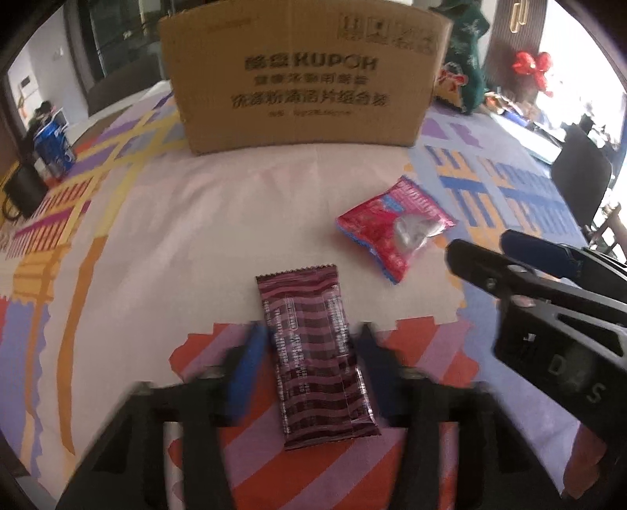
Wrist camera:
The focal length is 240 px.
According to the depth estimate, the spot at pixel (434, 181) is 7.4 inches from the camera.
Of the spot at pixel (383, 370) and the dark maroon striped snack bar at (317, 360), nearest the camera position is the spot at pixel (383, 370).
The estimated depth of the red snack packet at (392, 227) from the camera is 5.5 inches.
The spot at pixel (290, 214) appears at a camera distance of 6.4 inches.
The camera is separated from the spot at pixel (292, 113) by 6.9 inches.
